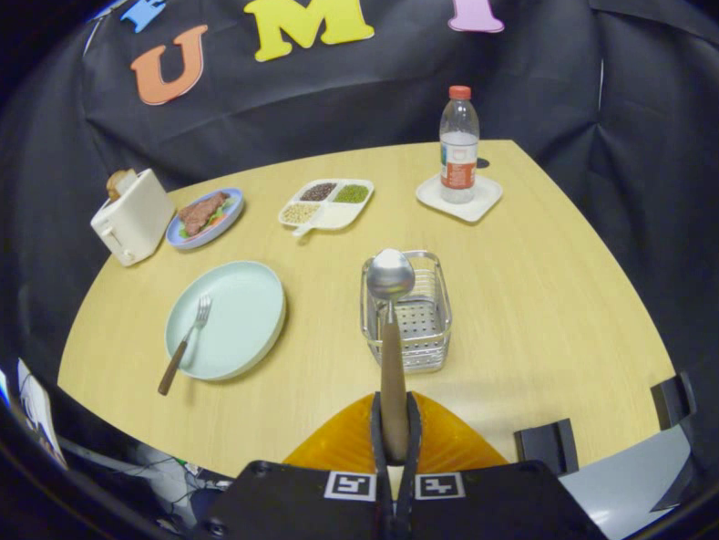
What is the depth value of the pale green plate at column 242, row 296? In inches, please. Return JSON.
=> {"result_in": 16.3}
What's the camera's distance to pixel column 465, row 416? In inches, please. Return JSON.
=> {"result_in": 9.1}
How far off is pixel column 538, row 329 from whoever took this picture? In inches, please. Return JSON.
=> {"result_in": 11.0}
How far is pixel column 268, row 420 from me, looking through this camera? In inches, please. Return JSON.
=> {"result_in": 10.7}
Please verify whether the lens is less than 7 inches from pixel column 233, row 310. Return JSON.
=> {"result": false}
